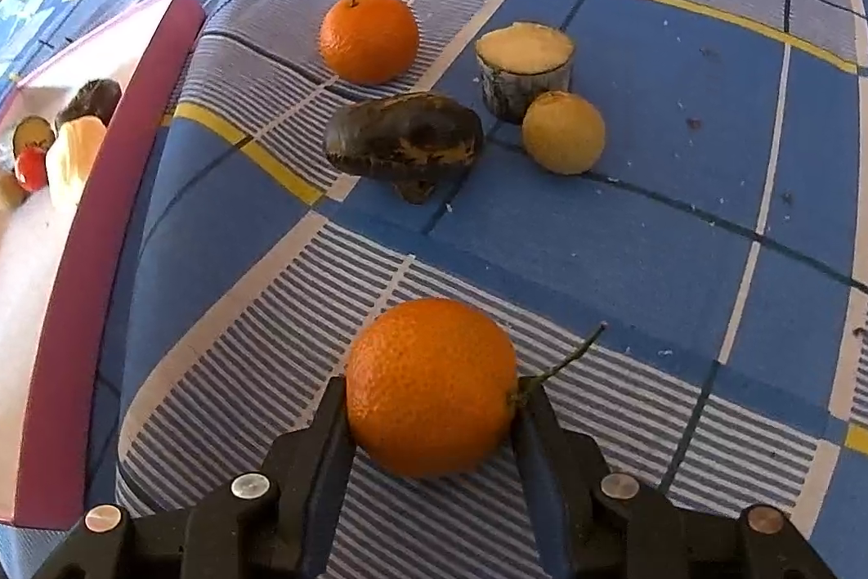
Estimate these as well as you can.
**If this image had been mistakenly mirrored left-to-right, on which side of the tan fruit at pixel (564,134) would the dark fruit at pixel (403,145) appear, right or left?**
right

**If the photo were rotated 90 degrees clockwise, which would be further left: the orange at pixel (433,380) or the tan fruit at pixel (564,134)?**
the orange

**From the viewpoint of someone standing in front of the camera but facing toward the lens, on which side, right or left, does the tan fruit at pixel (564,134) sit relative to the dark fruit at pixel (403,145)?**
left

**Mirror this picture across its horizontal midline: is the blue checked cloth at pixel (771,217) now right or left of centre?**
right

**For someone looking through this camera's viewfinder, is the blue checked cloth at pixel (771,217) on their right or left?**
right

